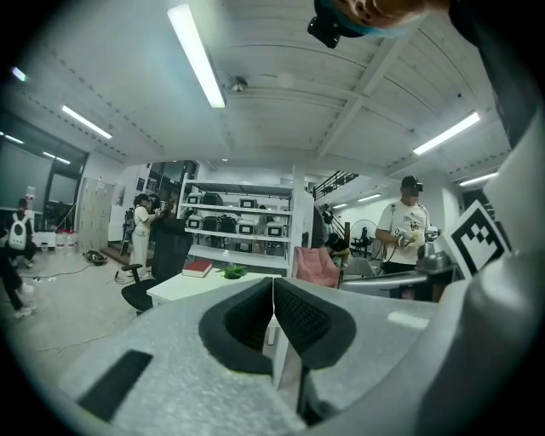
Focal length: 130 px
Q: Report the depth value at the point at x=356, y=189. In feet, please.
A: 15.0 ft.
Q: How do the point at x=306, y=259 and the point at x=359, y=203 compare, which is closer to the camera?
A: The point at x=306, y=259 is in front.
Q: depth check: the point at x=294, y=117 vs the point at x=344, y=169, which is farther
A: The point at x=344, y=169 is the more distant one.
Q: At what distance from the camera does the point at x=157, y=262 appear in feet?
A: Depth: 3.6 ft.
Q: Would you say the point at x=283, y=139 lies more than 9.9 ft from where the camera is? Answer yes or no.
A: No.
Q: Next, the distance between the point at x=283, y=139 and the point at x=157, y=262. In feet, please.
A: Roughly 9.4 ft in a straight line.
